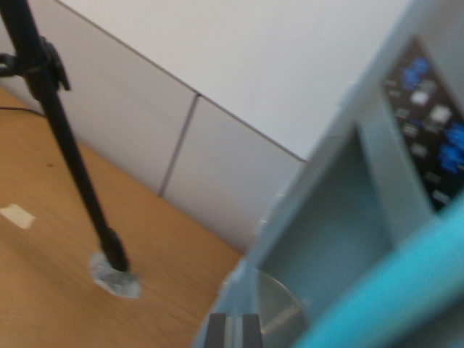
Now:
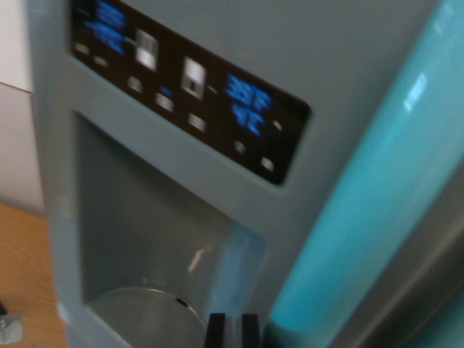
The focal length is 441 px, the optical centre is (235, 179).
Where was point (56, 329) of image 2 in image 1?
[166, 296]
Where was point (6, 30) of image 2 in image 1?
[204, 41]
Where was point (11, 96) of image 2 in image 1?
[181, 93]
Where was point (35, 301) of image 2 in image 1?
[152, 268]
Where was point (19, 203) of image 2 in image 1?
[142, 181]
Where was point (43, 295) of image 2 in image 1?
[158, 265]
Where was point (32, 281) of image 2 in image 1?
[150, 250]
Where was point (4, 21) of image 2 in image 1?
[206, 34]
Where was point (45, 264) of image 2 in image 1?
[161, 239]
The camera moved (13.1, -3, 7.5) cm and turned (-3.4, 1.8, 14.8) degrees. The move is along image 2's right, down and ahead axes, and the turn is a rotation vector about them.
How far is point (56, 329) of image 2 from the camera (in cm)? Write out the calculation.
In image 1: (166, 296)
Lens distortion: small
Corrected for the turn = (166, 296) rotated by (3.4, -1.8, -14.8) degrees = (182, 284)
Disparity in x = 182 − 56 = 126 px
Pixels from centre = 182 − 235 = -53 px
Depth = (focal length × move right − pixels from centre × move ahead) ÷ disparity = (441 × 13.1 − (-53) × 7.5) ÷ 126 = (5777.1 − (-397.5)) ÷ 126 = 6174.6 ÷ 126 = 49.0 cm
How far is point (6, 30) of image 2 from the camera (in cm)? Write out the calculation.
In image 1: (204, 41)
Lens distortion: small
Corrected for the turn = (204, 41) rotated by (3.4, -1.8, -14.8) degrees = (151, 26)
Disparity in x = 151 − 6 = 145 px
Pixels from centre = 151 − 235 = -84 px
Depth = (focal length × move right − pixels from centre × move ahead) ÷ disparity = (441 × 13.1 − (-84) × 7.5) ÷ 145 = (5777.1 − (-630)) ÷ 145 = 6407.1 ÷ 145 = 44.2 cm
